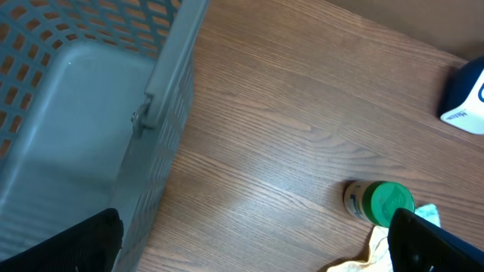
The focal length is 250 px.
Q1. To centre the green-lidded jar at column 373, row 197, which direction would be productive to pan, right or left?
A1. right

Q2. Should an alarm that triggers when the green-lidded jar at column 373, row 197 is left of the gripper in the camera view stay silent?
A2. yes

Q3. Starting from the centre of the picture, which direction leads toward the basket at column 96, row 89, left or right?
A3. left

